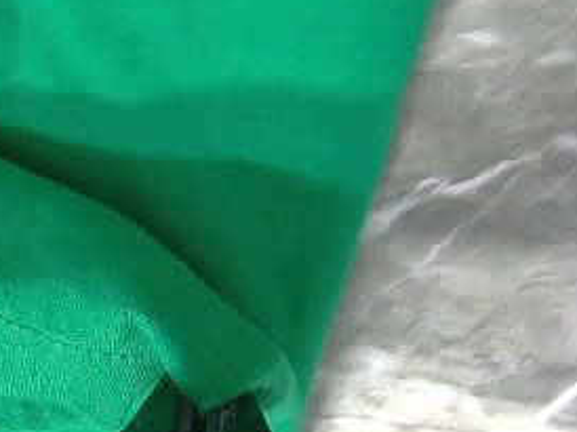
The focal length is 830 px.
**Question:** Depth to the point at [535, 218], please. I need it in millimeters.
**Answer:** ~157 mm

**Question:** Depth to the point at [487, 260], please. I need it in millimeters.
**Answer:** ~165 mm

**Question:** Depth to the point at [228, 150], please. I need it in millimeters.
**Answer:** ~152 mm

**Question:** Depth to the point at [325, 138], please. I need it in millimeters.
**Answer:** ~149 mm

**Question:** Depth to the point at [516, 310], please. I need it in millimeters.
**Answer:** ~171 mm

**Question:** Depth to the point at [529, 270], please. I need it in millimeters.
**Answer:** ~164 mm

